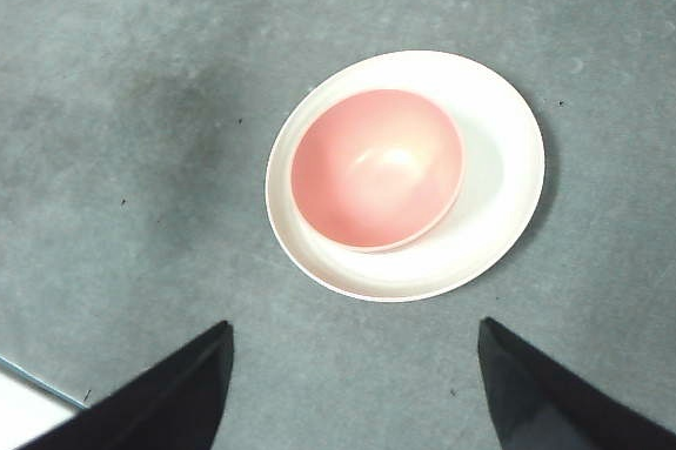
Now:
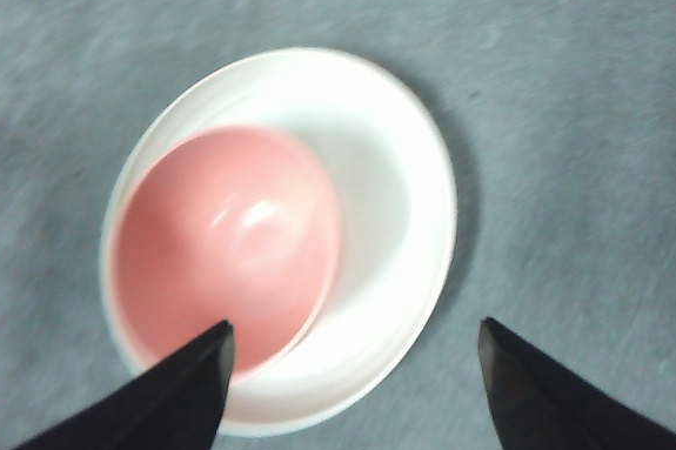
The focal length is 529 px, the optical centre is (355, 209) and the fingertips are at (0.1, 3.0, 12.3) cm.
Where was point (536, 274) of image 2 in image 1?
[597, 229]
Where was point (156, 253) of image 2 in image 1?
[316, 171]
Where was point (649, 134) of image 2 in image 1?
out of view
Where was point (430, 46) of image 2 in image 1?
[530, 66]
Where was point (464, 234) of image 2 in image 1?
[545, 195]
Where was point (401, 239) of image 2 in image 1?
[496, 191]
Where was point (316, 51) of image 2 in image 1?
[447, 54]
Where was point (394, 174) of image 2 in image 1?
[495, 147]
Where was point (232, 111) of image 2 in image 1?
[380, 84]
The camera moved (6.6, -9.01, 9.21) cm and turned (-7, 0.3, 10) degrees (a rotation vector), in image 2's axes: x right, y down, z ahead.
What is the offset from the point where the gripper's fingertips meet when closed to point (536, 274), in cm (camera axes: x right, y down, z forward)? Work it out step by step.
Match in image 1: (597, 229)
Lens distortion: small
With the camera's turn undone = (597, 229) rotated by (7, -0.3, -10) degrees = (590, 122)
Shift in y = 122 - 274 = -152 px
Pixels from centre = 122 - 209 = -87 px
Depth = (focal length · move down - pixels from centre · move ahead) / shift = (529 · (-9.01) - (-87) · 9.21) / (-152) = (-4766.29 - (-801.27)) / (-152) = -3965.02 / (-152) = 26.1 cm
Right of the camera = (x - centre x) · depth / focal length = (536 - 355) · 26.1 / 529 = 8.9 cm
Down from the camera = (y - centre y) · depth / focal length = (274 - 209) · 26.1 / 529 = 3.2 cm
Offset = (right, down, depth) - fingertips = (8.9, 3.2, 26.1) - (0.1, 3.0, 12.3) = (8.8, 0.2, 13.8) cm
Between the fingers? no
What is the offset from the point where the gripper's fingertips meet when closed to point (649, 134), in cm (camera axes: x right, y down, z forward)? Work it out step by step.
Match in image 1: out of view, so can't triangulate
Depth ≈ 26.3 cm
Right of the camera = (x - centre x) · depth / focal length = (649 - 355) · 26.3 / 529 = 14.6 cm
Down from the camera = (y - centre y) · depth / focal length = (134 - 209) · 26.3 / 529 = -3.7 cm
Offset = (right, down, depth) - fingertips = (14.6, -3.7, 26.3) - (0.1, 3.0, 12.3) = (14.5, -6.7, 14.0) cm
Between the fingers? no
